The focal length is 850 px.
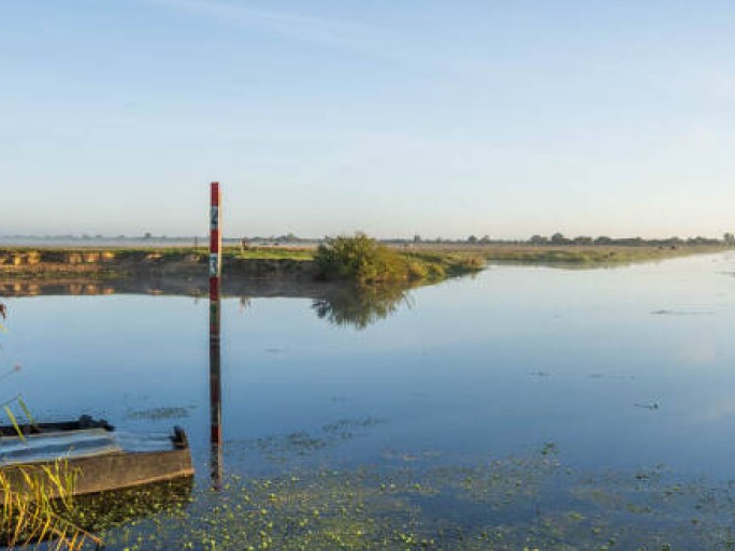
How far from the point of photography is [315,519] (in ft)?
40.5

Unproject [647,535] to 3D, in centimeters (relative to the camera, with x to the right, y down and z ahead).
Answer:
(387, 358, 1151)

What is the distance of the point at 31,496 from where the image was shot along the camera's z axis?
41.0 feet

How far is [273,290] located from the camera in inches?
2525

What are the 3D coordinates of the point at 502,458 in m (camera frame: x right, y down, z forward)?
(2.58, 3.46, 15.98)

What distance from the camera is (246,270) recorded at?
76022 mm

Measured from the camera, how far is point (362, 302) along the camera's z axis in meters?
53.7

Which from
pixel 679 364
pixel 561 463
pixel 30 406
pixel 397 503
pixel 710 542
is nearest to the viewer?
pixel 710 542

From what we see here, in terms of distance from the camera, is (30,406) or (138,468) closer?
(138,468)

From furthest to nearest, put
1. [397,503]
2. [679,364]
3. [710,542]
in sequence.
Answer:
[679,364] → [397,503] → [710,542]

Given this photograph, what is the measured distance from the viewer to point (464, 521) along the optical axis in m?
12.2

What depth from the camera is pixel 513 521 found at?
12214mm

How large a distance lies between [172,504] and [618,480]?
7363 mm

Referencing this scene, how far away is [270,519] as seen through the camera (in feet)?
40.5

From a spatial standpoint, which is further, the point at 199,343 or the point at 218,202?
the point at 199,343

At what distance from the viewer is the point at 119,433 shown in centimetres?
1590

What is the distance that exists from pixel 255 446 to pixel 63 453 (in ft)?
14.7

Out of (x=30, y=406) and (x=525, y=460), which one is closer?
(x=525, y=460)

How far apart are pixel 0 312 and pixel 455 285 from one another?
63507 millimetres

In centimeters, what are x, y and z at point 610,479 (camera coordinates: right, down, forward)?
(420, 351, 1438)

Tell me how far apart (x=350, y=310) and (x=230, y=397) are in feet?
84.1

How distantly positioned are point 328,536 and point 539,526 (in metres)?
3.01

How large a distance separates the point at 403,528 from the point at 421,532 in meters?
0.29
